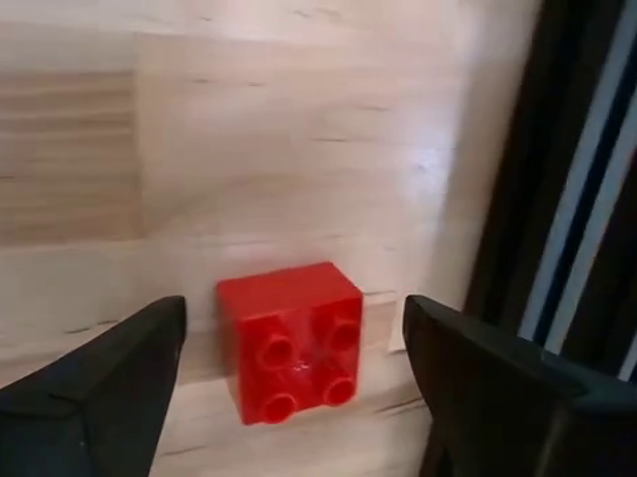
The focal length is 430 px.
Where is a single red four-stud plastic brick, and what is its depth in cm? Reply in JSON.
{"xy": [291, 339], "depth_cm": 9.9}
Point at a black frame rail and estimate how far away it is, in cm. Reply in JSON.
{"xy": [580, 199], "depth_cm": 12.0}
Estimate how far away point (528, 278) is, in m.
0.13
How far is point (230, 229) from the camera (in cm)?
11.1
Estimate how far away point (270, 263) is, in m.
0.12
